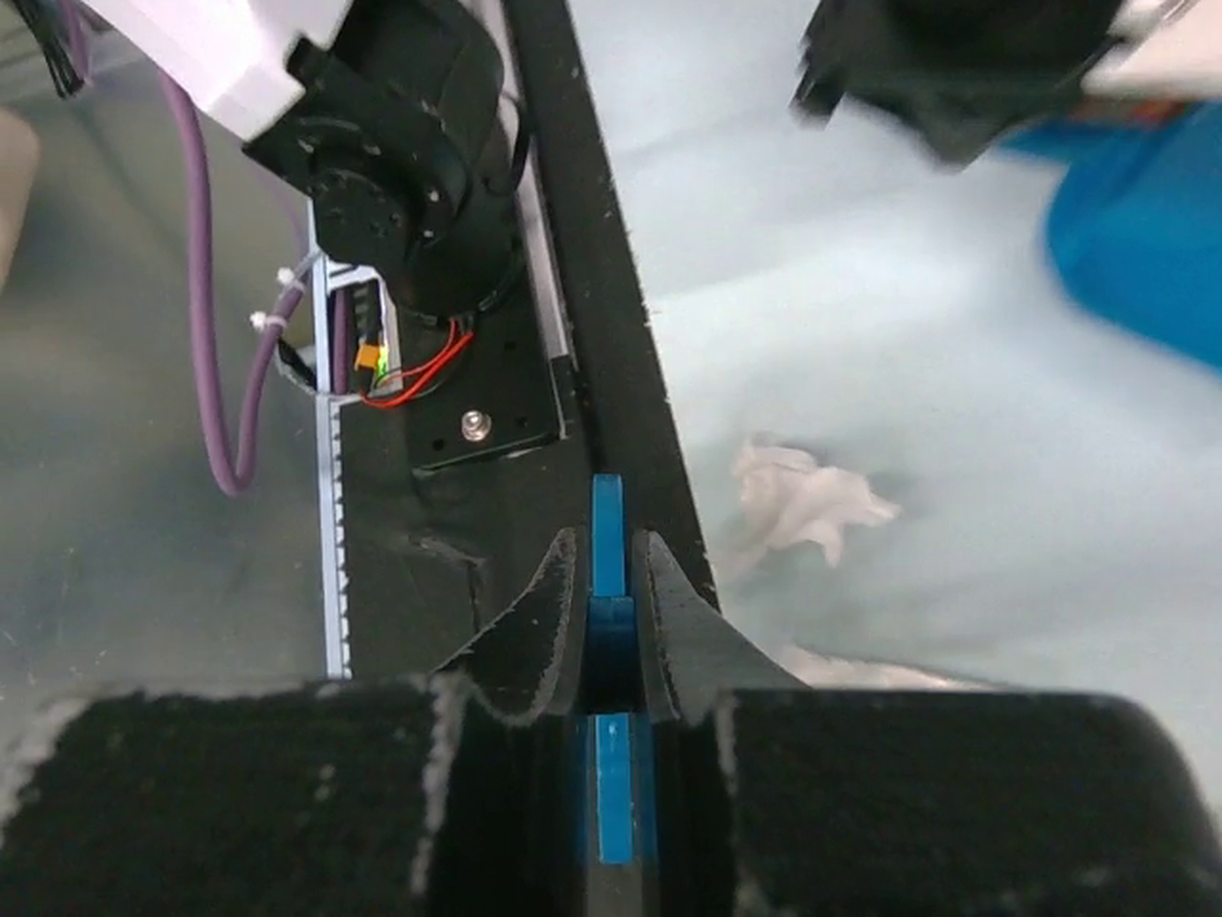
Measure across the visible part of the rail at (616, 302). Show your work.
True size ≈ 3.8 cm
Endpoints: (568, 314), (643, 296)
Size in pixels = √((643 − 568)² + (314 − 296)²) = 77 px
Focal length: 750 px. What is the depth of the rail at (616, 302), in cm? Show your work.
Depth = focal length × true size / size in pixels = 750 × 3.8 / 77 = 37.0 cm
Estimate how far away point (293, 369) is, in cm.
38.4
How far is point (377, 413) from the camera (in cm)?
35.9
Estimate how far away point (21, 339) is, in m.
0.430
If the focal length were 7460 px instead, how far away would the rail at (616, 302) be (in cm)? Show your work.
Depth = focal length × true size / size in pixels = 7460 × 3.8 / 77 = 368.2 cm
